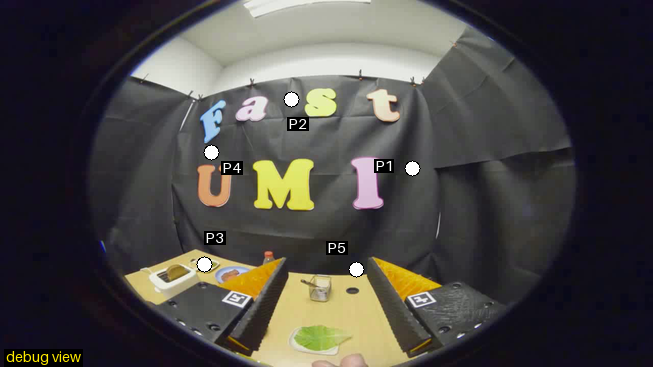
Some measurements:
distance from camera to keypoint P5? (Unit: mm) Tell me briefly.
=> I'd say 854 mm.
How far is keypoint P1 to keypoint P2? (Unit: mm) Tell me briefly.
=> Roughly 888 mm in a straight line.
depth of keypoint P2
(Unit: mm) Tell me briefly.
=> Somewhere near 898 mm.
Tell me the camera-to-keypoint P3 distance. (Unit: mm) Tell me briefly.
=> About 592 mm from the camera.
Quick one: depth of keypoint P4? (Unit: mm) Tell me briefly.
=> The camera is 889 mm from keypoint P4.
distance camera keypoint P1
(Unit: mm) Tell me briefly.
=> It's roughly 831 mm from the lens.
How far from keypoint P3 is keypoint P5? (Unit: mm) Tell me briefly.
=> Roughly 894 mm in a straight line.
